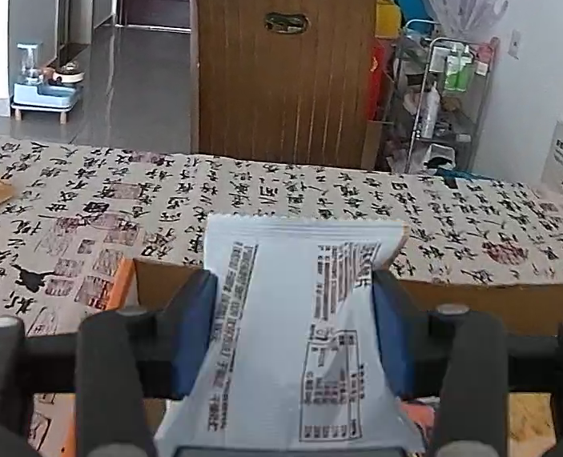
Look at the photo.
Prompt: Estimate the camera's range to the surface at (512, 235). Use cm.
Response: About 58.2 centimetres from the camera.

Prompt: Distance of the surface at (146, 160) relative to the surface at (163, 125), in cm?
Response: 219.2 centimetres

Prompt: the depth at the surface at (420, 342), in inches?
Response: About 4.0 inches from the camera.

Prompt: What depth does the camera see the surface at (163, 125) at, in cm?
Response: It's 275.6 centimetres away.

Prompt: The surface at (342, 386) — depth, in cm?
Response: About 12.4 centimetres from the camera.

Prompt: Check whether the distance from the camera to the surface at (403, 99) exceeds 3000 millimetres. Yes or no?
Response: no

